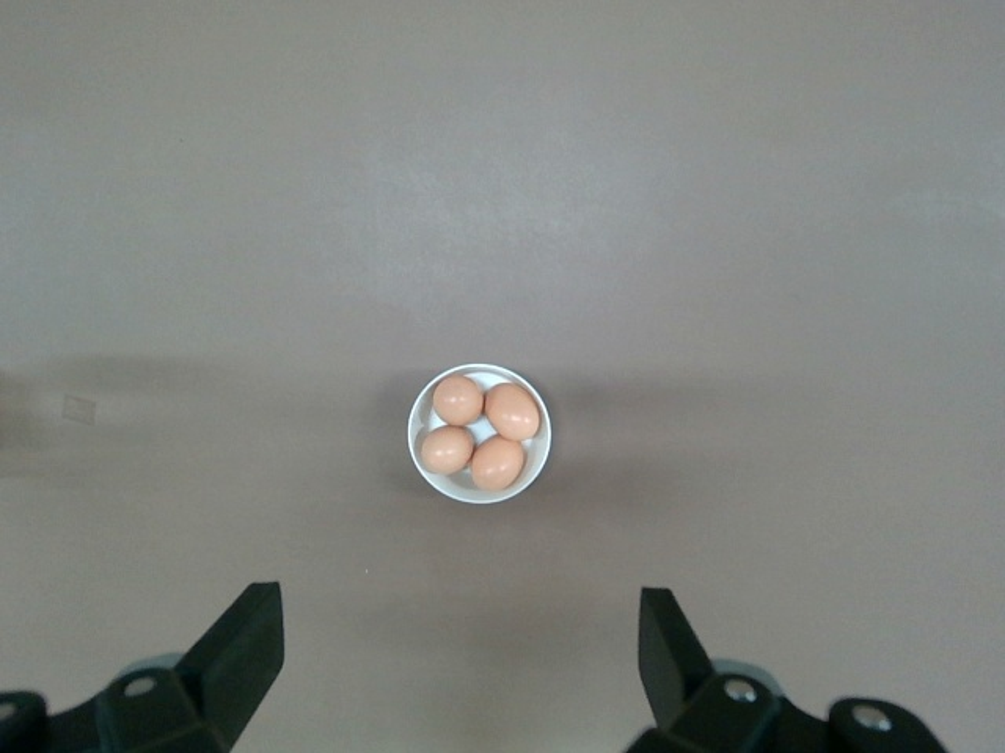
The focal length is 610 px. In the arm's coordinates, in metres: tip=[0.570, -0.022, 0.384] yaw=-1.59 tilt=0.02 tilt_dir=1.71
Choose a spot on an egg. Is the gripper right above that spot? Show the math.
Egg: at (511, 408)
Spot straight below the gripper: (497, 401)
Gap right in the image ≈ 0.012 m
Gap up in the image ≈ -0.006 m
Image right, in the arm's axes = (cos(yaw), sin(yaw)) = (cos(-1.59), sin(-1.59)) = (-0.019, -1.000)
Image up, in the arm's axes = (-sin(yaw), cos(yaw)) = (1.000, -0.019)
Move = gap right × image right + gap up × image up = 0.012 × (-0.019, -1.000) + (-0.006) × (1.000, -0.019) = (-0.006, -0.012) m
Goal = tip + move = (0.570, -0.022) + (-0.006, -0.012) = (0.564, -0.034) m
Length of the move = √((-0.006)² + (-0.012)²) = 0.013 m
Lined up (within 0.02 m)? 0.013 < 0.02, so yes
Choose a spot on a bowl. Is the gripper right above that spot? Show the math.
Bowl: at (459, 487)
Spot straight below the gripper: (497, 401)
Gap right in the image ≈ -0.034 m
Gap up in the image ≈ -0.075 m
Image right, in the arm's axes = (cos(yaw), sin(yaw)) = (cos(-1.59), sin(-1.59)) = (-0.019, -1.000)
Image up, in the arm's axes = (-sin(yaw), cos(yaw)) = (1.000, -0.019)
Move = gap right × image right + gap up × image up = -0.034 × (-0.019, -1.000) + (-0.075) × (1.000, -0.019) = (-0.074, 0.035) m
Goal = tip + move = (0.570, -0.022) + (-0.074, 0.035) = (0.496, 0.013) m
Length of the move = √((-0.074)² + 0.035²) = 0.082 m
Lined up (within 0.02 m)? 0.082 ≥ 0.02, so no
